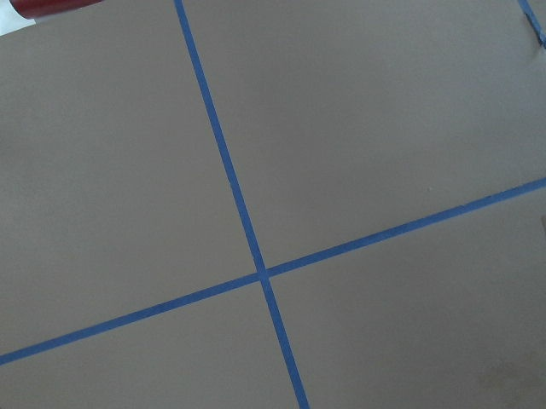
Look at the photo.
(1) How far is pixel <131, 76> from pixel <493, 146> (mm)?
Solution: Approximately 436 mm.
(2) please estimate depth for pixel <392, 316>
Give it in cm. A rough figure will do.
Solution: Around 42 cm.
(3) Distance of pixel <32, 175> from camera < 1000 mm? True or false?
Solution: true
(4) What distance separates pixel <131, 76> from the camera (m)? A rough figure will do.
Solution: The depth is 0.49 m.
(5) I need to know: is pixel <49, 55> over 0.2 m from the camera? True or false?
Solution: true
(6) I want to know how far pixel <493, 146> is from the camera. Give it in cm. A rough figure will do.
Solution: 45 cm, roughly.
